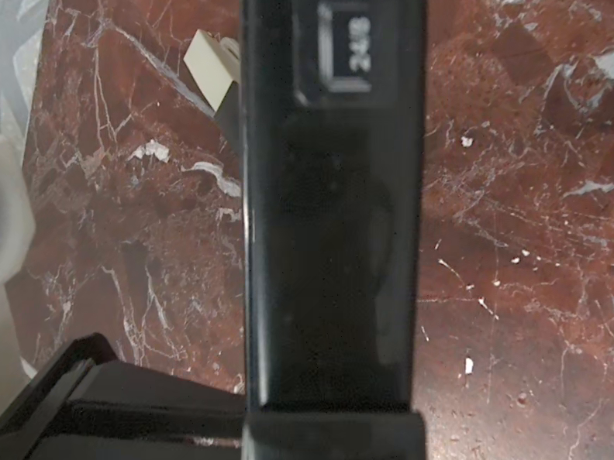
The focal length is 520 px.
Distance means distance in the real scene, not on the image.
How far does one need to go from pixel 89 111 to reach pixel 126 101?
2.32 inches

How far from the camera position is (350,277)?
0.072 meters

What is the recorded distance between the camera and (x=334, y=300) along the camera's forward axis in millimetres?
73

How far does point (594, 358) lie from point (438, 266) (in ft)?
0.288

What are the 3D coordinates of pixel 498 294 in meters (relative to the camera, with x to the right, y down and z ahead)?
(0.101, 0.032, 0.270)

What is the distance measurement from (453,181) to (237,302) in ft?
0.581

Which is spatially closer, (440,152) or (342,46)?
(342,46)

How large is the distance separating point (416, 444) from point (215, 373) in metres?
0.338

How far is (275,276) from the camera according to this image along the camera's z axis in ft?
0.239

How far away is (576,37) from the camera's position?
254 mm

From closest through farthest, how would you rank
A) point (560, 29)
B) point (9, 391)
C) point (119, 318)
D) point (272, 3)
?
point (272, 3)
point (9, 391)
point (560, 29)
point (119, 318)

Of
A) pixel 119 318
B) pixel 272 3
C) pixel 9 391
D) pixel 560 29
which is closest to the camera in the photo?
pixel 272 3

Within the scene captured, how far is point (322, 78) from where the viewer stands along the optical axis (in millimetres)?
71

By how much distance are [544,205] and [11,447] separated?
0.783 feet

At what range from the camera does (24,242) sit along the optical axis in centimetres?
13.1

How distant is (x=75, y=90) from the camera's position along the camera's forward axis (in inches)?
20.65

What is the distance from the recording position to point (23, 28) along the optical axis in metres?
0.636

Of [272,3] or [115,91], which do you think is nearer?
[272,3]

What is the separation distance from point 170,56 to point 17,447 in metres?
0.362

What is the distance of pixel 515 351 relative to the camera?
0.862 feet

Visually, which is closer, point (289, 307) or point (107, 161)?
point (289, 307)

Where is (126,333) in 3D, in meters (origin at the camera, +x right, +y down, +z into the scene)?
(-0.155, 0.085, 0.458)

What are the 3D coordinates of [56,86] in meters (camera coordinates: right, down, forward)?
(-0.254, -0.136, 0.547)
